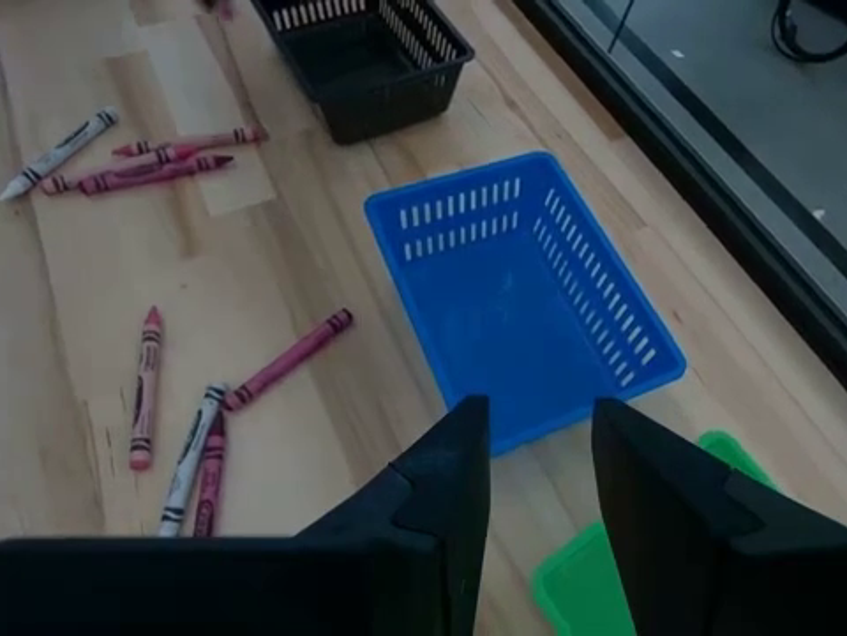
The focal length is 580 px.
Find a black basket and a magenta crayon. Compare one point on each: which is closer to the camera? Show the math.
Black basket: pixel (378, 53), depth ≈ 44.7 cm
Magenta crayon: pixel (339, 320), depth ≈ 32.4 cm
Depths: 32.4 < 44.7
Closer: magenta crayon
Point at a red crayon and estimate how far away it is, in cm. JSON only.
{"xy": [108, 182], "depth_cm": 35.6}
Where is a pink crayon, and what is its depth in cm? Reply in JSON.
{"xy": [242, 135], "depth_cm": 38.9}
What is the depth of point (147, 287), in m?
0.329
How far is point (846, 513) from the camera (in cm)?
30.4
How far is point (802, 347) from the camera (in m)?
0.353
